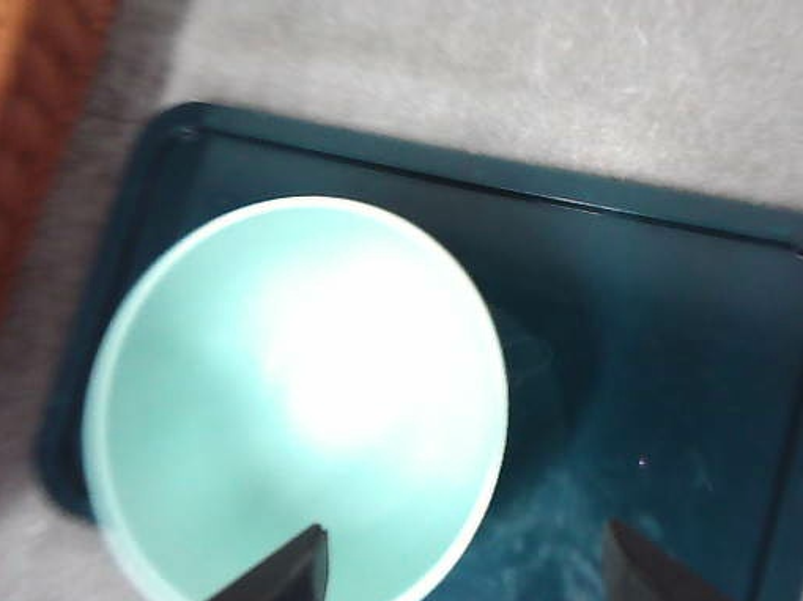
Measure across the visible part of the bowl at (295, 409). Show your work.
True size ≈ 12.0 cm
Opposite edges: (91, 374), (503, 459)
Apparent size = √((503 − 91)² + (459 − 374)²) = 421 px
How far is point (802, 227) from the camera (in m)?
0.215
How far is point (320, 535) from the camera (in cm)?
11.6
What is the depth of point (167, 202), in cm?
27.3
